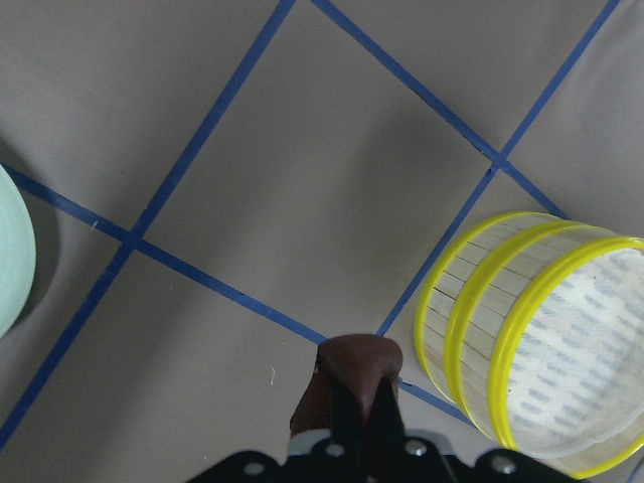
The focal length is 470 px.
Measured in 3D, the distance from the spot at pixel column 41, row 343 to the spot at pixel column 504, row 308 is 36.4 cm.
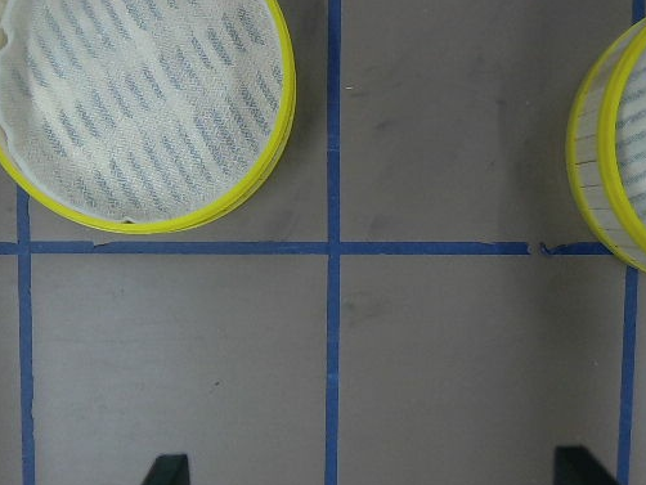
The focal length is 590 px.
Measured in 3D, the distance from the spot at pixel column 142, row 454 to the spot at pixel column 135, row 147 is 24.5 cm.
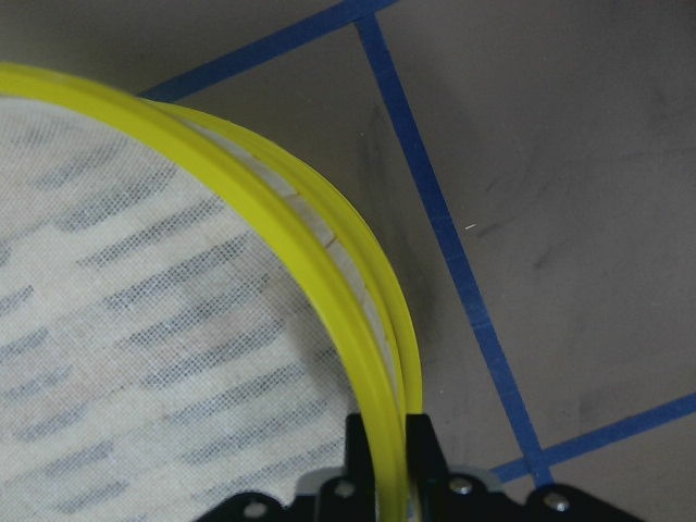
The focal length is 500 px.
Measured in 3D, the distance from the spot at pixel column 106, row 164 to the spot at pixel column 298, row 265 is 7.4 cm.
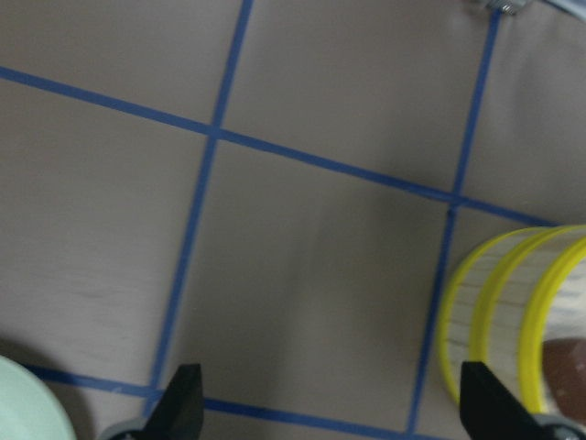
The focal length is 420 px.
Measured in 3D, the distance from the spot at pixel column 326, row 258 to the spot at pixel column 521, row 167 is 23.1 cm.
